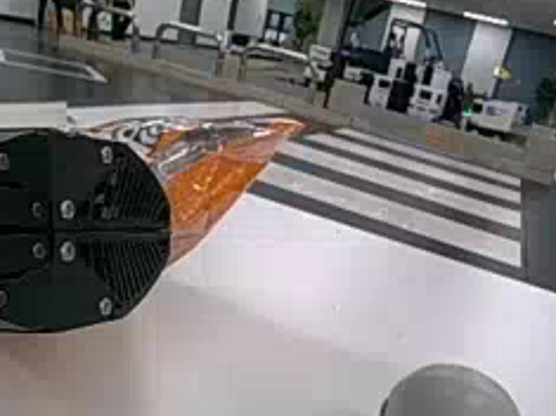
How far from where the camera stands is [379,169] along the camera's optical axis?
4.656 meters

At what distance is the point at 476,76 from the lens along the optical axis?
9775 mm

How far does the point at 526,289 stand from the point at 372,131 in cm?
633.9

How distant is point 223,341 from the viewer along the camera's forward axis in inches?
14.23

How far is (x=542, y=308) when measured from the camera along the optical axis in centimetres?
52.1

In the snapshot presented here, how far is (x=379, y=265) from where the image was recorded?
539 millimetres

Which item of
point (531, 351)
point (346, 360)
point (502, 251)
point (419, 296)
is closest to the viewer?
point (346, 360)

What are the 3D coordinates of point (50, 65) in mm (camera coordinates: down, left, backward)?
(-1645, 2591, -6252)

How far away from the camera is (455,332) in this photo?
1.419ft

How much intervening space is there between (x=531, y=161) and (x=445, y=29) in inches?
190.39

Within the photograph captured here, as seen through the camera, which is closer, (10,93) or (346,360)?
(346,360)

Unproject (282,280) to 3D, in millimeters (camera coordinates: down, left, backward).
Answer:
(65, -5, -464)

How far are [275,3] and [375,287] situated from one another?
10347 millimetres

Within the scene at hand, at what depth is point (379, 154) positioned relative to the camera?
5.338 m

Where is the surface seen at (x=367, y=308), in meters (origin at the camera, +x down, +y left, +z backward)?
(0.089, -0.080, -0.444)

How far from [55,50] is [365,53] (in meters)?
5.241

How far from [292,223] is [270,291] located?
0.588 ft

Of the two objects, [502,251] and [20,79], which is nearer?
[502,251]

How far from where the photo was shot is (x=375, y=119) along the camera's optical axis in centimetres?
726.5

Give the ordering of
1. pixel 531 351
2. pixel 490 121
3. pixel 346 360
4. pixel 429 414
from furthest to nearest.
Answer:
pixel 490 121 > pixel 531 351 > pixel 346 360 > pixel 429 414

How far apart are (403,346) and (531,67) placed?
10440mm

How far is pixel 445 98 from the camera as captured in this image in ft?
29.975

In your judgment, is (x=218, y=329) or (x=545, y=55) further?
(x=545, y=55)
